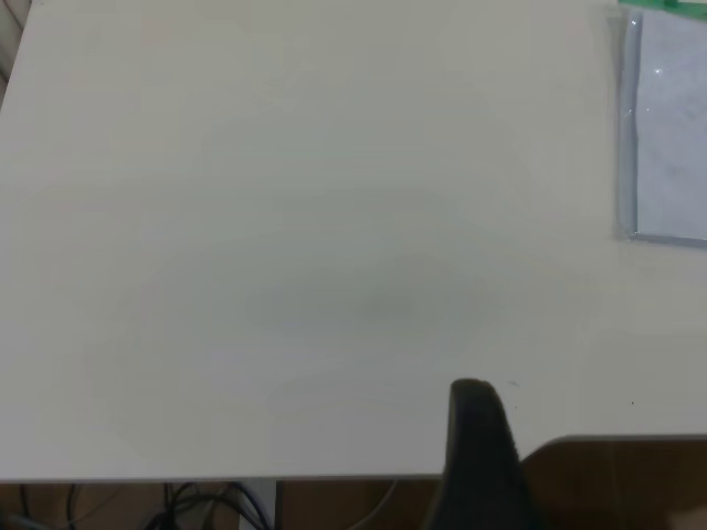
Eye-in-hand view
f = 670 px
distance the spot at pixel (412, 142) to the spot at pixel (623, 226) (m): 0.175
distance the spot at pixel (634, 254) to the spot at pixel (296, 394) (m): 0.268
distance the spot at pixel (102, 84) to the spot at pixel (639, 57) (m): 0.455
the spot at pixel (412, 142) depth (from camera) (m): 0.549
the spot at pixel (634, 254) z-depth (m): 0.504
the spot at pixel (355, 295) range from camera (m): 0.492
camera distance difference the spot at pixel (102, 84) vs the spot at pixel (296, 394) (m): 0.120
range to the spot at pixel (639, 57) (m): 0.577
